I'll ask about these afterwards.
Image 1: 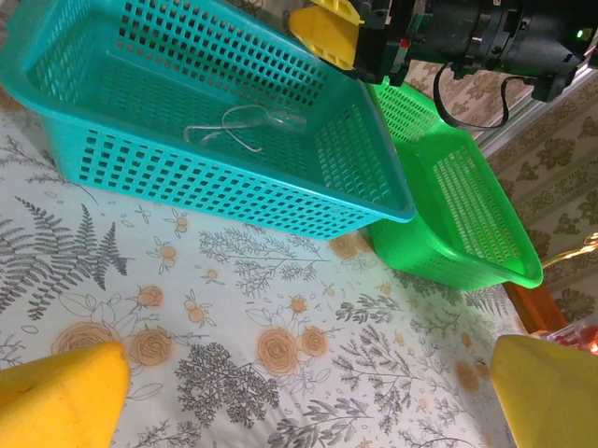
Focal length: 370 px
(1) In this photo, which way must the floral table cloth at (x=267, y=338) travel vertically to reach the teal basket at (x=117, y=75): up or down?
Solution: Up
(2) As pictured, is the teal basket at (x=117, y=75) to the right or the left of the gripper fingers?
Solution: Left
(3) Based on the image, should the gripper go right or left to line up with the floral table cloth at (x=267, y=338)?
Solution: Left
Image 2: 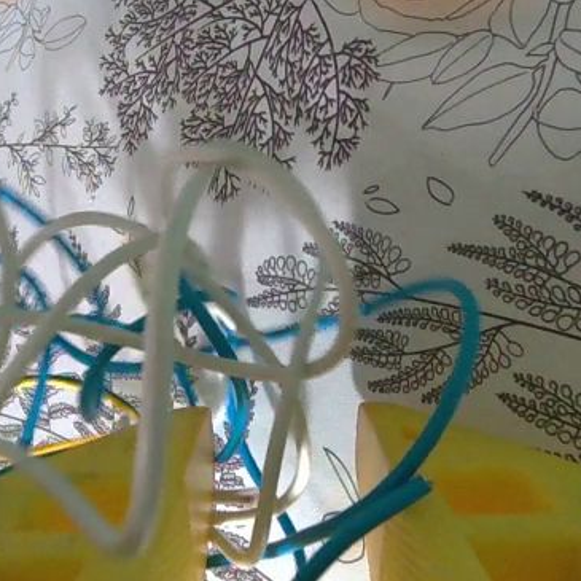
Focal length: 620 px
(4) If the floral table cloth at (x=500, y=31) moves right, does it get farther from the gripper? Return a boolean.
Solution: True
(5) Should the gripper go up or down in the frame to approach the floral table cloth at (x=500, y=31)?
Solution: Up
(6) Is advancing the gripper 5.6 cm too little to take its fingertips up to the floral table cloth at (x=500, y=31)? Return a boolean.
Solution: False
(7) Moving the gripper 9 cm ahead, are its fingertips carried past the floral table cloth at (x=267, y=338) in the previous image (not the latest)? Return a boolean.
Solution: False
